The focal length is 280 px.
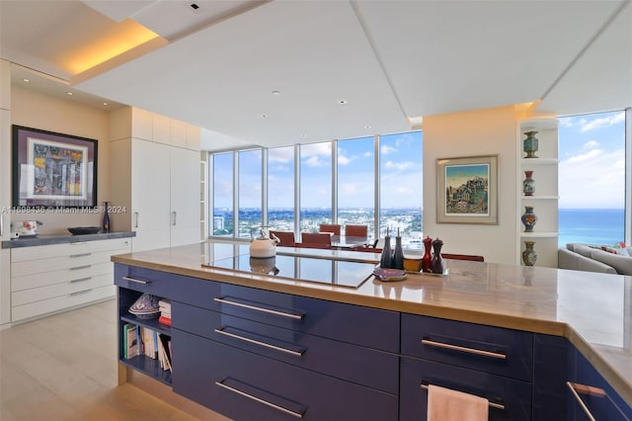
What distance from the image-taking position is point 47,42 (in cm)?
267

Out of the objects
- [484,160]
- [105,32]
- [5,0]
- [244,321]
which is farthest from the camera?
[484,160]

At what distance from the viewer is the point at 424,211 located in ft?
13.5

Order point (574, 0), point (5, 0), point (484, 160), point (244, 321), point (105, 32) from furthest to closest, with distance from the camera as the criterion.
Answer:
1. point (484, 160)
2. point (105, 32)
3. point (5, 0)
4. point (574, 0)
5. point (244, 321)

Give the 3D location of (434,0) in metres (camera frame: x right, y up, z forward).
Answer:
(0.73, 1.30, 1.72)

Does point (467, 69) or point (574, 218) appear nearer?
point (467, 69)

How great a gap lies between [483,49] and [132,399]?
12.0 feet

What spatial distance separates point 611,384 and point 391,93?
305 cm

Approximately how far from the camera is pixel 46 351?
2.45m

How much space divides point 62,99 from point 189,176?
1.89 m

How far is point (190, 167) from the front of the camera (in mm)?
4875

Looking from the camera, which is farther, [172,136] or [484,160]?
[172,136]

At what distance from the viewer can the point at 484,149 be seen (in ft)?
12.2

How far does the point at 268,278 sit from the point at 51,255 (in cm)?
343

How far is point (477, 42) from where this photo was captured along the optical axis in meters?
2.16

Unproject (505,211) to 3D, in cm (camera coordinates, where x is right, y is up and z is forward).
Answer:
(250, -2, 367)

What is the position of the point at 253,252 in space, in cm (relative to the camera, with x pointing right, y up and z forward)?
(-41, -27, 182)

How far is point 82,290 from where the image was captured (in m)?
3.50

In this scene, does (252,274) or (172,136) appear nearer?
(252,274)

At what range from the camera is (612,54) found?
7.73ft

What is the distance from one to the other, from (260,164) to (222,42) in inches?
194

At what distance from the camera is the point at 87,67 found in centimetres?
320

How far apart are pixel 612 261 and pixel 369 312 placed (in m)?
3.21
